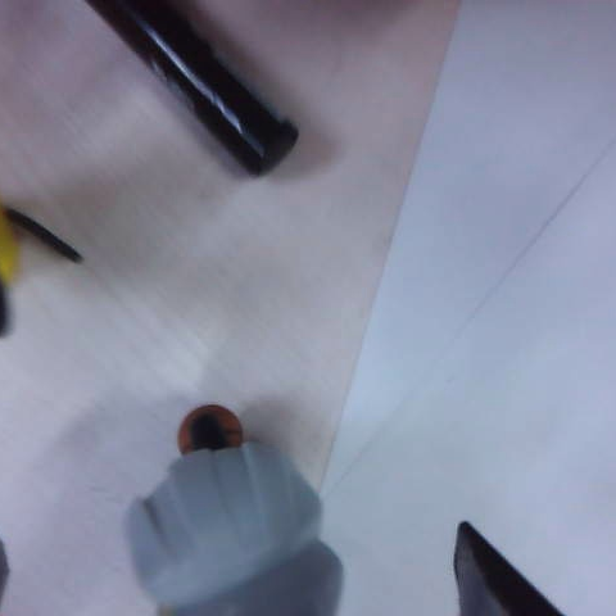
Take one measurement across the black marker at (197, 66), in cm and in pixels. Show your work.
Real size: about 1.4 cm
Edges: (174, 90), (212, 52)
Size in pixels = sqrt((212 - 174)^2 + (90 - 52)^2) = 54 px
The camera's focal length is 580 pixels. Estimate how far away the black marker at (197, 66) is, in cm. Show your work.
Distance = focal length * real size / size in pixels = 580 * 1.4 / 54 = 15.0 cm
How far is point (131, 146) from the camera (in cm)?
16.6
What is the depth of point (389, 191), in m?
0.17
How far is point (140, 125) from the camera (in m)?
0.17
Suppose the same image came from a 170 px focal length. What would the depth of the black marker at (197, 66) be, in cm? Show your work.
Distance = focal length * real size / size in pixels = 170 * 1.4 / 54 = 4.4 cm
